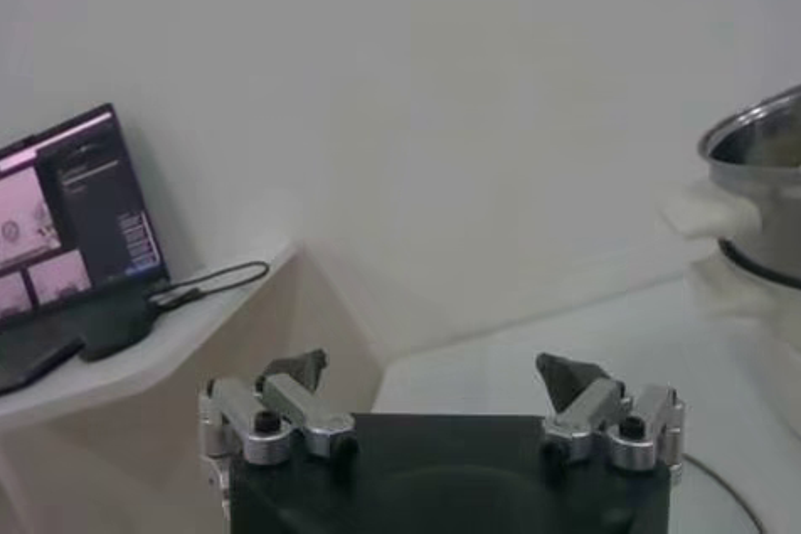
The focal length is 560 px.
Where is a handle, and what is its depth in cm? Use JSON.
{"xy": [704, 211], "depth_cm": 35.3}
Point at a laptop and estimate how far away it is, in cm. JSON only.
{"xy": [42, 226], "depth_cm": 76.2}
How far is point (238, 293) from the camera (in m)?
0.571
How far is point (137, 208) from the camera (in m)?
0.733
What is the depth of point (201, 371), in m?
0.818
